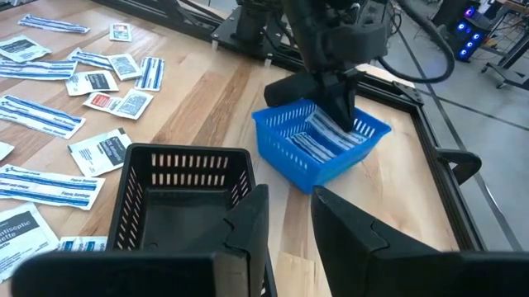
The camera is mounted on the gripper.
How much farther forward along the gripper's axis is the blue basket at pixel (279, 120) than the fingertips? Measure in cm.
24.0 centimetres
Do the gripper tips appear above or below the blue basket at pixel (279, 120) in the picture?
Below
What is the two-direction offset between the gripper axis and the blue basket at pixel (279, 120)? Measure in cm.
Right: 0.8 centimetres, down: 3.1 centimetres
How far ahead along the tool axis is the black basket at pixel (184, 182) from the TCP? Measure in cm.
15.4 centimetres
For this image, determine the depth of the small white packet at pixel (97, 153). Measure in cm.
28.7 centimetres
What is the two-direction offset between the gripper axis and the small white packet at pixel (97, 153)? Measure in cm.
Left: 19.1 centimetres, down: 4.9 centimetres
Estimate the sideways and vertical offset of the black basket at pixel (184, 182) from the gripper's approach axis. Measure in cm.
Left: 9.5 centimetres, down: 7.5 centimetres
